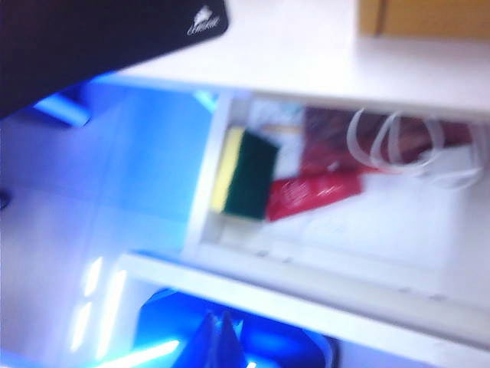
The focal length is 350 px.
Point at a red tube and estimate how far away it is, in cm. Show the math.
Pixel: (293, 195)
Edges: (268, 202), (357, 175)
Size in the image = sqrt((357 - 268)^2 + (202 - 175)^2) = 93 px
Physical size: about 11.2 cm
Distance from the camera = focal length * physical size / size in the image = 350 * 11.2 / 93 = 42.2 cm
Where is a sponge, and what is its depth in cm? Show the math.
Pixel: (240, 195)
Edges: (236, 215), (253, 133)
Size in the image = sqrt((253 - 236)^2 + (215 - 133)^2) = 84 px
Physical size: about 9.7 cm
Distance from the camera = focal length * physical size / size in the image = 350 * 9.7 / 84 = 40.4 cm
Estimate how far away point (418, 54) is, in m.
0.272
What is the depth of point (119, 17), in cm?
35.1
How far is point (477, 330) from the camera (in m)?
0.316
